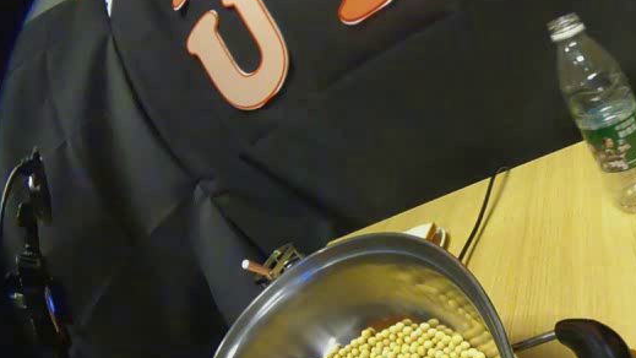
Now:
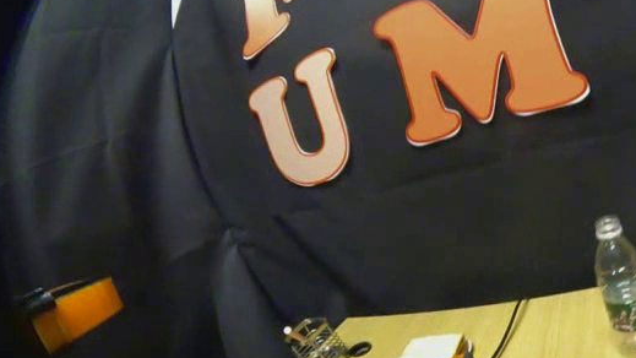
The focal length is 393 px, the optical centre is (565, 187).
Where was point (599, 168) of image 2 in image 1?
[561, 6]
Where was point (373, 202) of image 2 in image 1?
[323, 103]
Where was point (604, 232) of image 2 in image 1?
[561, 32]
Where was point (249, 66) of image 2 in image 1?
[181, 15]
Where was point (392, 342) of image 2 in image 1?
hidden
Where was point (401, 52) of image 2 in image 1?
out of view
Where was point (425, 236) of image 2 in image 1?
[385, 125]
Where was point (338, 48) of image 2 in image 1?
out of view
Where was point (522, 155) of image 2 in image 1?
[470, 4]
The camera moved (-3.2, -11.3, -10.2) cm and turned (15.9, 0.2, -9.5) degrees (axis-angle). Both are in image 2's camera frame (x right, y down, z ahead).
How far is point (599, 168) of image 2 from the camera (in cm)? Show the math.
Match in image 1: (561, 6)
Lens distortion: too large to triangulate
Depth ~ 71.9 cm
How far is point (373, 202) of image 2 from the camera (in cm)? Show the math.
Match in image 1: (323, 103)
Lens distortion: too large to triangulate
Depth ~ 77.1 cm
